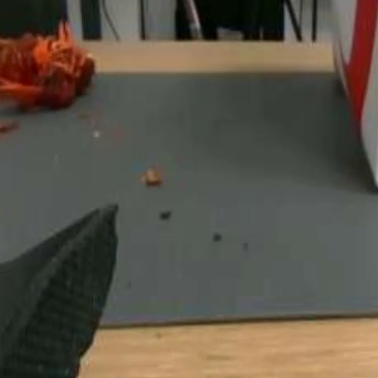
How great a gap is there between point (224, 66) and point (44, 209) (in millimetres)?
357

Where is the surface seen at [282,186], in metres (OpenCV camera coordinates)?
(0.046, -0.001, 0.256)

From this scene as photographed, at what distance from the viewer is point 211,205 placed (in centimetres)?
24.2

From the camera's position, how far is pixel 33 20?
705 millimetres

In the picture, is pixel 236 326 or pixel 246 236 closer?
pixel 236 326

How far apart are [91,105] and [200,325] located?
11.60 inches

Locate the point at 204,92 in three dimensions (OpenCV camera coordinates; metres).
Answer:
(0.016, -0.061, 0.461)

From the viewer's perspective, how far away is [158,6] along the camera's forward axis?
239.1 centimetres

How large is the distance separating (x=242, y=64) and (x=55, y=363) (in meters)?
0.517

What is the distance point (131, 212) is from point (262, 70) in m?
0.337

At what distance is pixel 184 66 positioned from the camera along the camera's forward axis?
0.598 metres

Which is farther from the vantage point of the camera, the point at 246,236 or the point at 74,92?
the point at 74,92

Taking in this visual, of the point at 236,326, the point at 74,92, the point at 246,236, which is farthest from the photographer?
the point at 74,92

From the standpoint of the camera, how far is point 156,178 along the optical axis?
0.276m

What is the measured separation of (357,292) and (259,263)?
3.8 centimetres

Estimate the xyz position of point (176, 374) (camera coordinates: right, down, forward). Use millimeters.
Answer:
(-3, 37, 145)

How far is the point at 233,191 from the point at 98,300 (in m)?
0.148

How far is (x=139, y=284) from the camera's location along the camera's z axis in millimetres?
190

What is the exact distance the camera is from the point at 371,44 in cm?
25.1

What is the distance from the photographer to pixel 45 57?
1.644 feet

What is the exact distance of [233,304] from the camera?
0.170 meters

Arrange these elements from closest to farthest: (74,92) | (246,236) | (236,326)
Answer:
1. (236,326)
2. (246,236)
3. (74,92)
